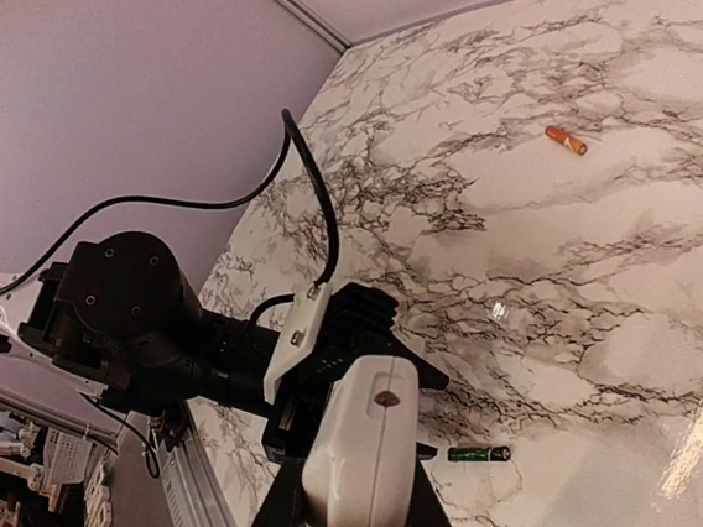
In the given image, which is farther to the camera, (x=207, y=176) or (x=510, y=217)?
(x=207, y=176)

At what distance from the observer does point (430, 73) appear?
516mm

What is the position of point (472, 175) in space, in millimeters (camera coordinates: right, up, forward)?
(111, 81, 377)

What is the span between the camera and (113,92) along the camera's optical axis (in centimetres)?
66.7

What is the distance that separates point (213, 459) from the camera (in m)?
0.482

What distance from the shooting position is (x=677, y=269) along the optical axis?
0.671ft

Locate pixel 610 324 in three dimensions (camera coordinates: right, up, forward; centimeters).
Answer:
(15.8, -3.7, 22.6)

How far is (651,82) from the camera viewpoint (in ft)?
0.857

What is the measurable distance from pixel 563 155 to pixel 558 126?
0.111 feet

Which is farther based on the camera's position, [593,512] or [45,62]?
[45,62]

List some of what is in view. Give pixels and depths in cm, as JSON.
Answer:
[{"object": "green-and-black battery", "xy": [479, 455], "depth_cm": 24.7}, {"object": "white remote control", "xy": [365, 455], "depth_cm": 7.0}]

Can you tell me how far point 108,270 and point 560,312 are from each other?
0.879 feet

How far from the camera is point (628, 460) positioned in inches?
7.14

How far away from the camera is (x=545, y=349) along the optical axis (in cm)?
25.3

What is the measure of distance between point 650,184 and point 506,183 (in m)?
0.127

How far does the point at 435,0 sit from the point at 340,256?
1.447 feet

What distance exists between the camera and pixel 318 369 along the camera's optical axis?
19.4cm

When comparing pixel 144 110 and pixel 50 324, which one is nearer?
pixel 50 324
